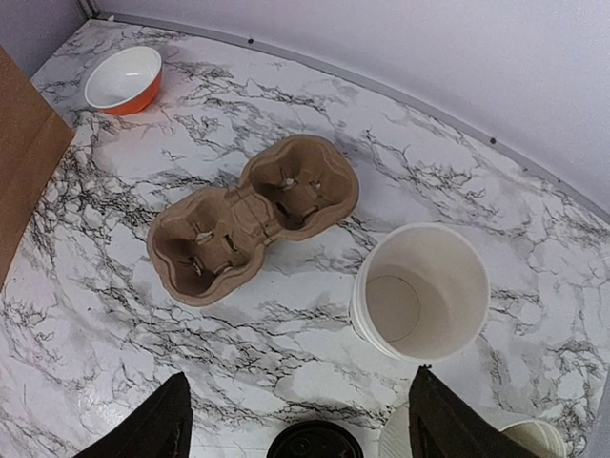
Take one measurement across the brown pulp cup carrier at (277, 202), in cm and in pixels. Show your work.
Actual size ≈ 21.3 cm
Edges: (159, 274), (346, 161)
Size in pixels = sqrt((346 - 159)^2 + (274 - 161)^2) = 218 px
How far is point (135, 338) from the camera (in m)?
0.310
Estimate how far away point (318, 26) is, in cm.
41.0
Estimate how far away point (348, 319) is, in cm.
32.0
